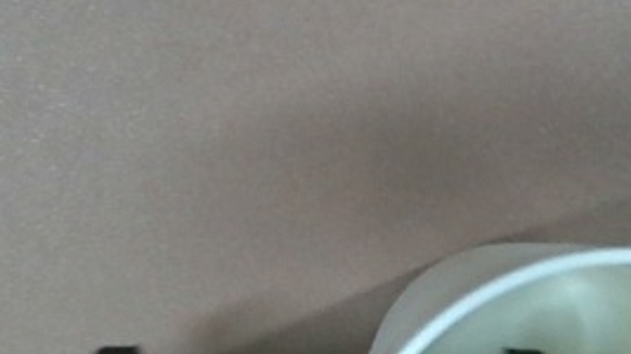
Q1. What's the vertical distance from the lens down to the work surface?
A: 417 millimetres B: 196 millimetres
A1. B

